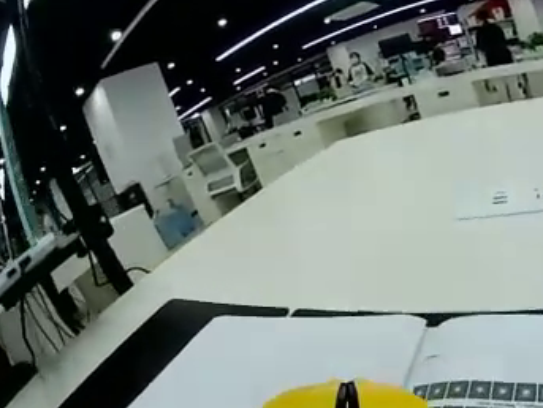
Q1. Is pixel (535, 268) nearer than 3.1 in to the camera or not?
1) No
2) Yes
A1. 1

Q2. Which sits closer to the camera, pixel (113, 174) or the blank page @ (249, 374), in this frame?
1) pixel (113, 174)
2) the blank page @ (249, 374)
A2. 2

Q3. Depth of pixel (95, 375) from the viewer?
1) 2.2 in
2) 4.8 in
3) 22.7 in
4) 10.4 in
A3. 4

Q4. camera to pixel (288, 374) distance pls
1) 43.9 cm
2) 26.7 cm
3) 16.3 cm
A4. 3

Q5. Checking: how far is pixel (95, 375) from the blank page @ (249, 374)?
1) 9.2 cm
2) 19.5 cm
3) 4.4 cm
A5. 2

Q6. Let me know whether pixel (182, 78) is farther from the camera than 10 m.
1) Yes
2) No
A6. 2

